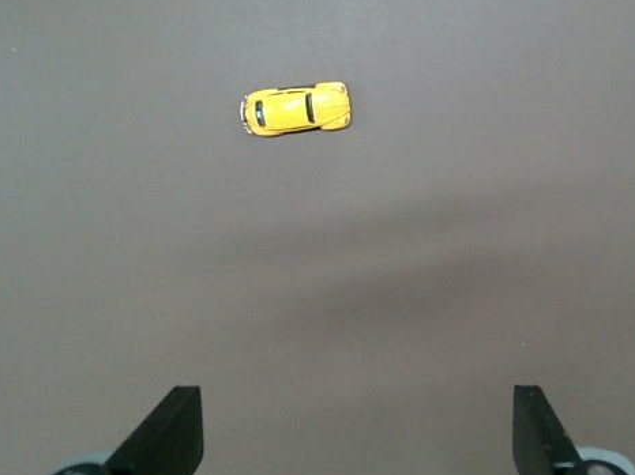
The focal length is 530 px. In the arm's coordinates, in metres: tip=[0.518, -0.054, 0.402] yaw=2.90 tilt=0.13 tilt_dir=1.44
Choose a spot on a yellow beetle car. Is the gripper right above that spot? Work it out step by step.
Yellow beetle car: at (271, 113)
Going straight down, the gripper lands at: (377, 169)
Error right in the image ≈ -0.102 m
Error up in the image ≈ 0.063 m
Image right, in the arm's axes = (cos(yaw), sin(yaw)) = (cos(2.90), sin(2.90)) = (-0.971, 0.239)
Image up, in the arm's axes = (-sin(yaw), cos(yaw)) = (-0.239, -0.971)
Move = error right * image right + error up * image up = -0.102 * (-0.971, 0.239) + 0.063 * (-0.239, -0.971) = (0.084, -0.086) m
Target = tip + move = (0.518, -0.054) + (0.084, -0.086) = (0.602, -0.140) m
Distance to move = sqrt(0.084^2 + (-0.086)^2) = 0.120 m
Lined up (within 0.02 m)? 0.120 >= 0.02, so no
